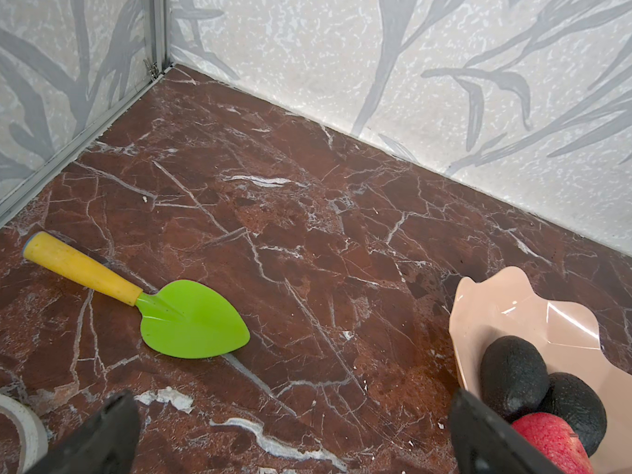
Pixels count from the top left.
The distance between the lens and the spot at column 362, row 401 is 32.3 cm.
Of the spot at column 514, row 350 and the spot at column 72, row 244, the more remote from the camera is the spot at column 514, row 350.
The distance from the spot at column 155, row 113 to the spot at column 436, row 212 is 47.0 cm.
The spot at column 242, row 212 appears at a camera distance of 40.2 cm.
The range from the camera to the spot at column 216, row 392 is 27.9 cm.
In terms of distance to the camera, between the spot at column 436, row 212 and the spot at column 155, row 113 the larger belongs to the spot at column 436, row 212.
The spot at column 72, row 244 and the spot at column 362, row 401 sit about 33.0 cm from each other.
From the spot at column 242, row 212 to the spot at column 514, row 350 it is 34.2 cm.
